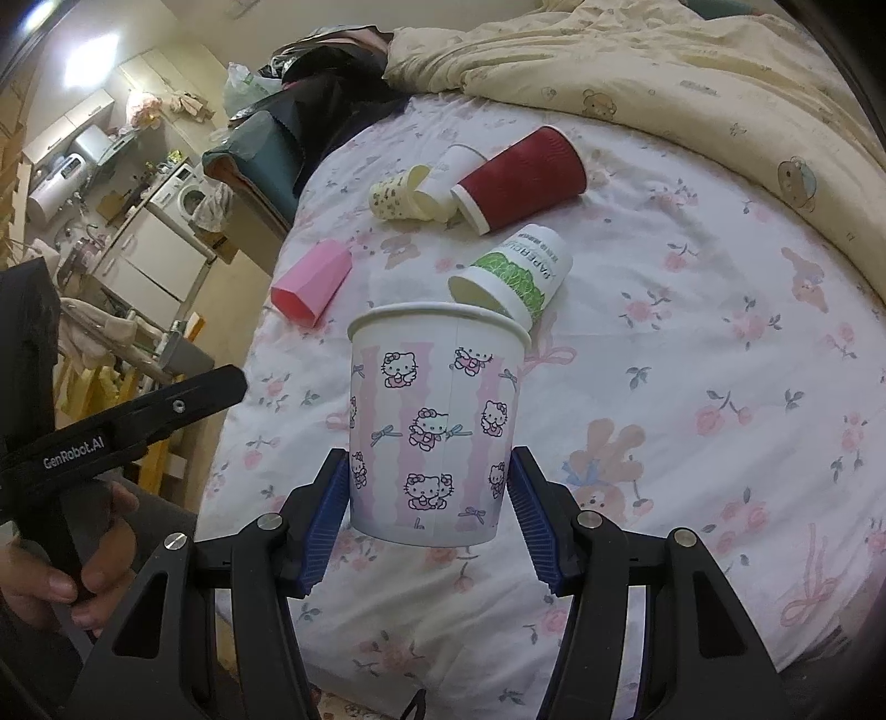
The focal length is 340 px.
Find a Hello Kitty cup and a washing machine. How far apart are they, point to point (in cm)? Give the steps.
Hello Kitty cup: pixel (435, 423), depth ≈ 9.4 cm
Washing machine: pixel (187, 197), depth ≈ 199.1 cm
Gap in the image plane ≈ 240.8 cm
Depth gap = 199.1 - 9.4 = 189.7 cm
Total distance = √(gap in the image plane² + depth gap²) = √(240.8² + 189.7²) = 306.5 cm
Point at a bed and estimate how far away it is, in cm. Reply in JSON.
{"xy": [691, 344], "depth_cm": 19.2}
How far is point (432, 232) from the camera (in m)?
0.365
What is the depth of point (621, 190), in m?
0.282
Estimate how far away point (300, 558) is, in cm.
6.7
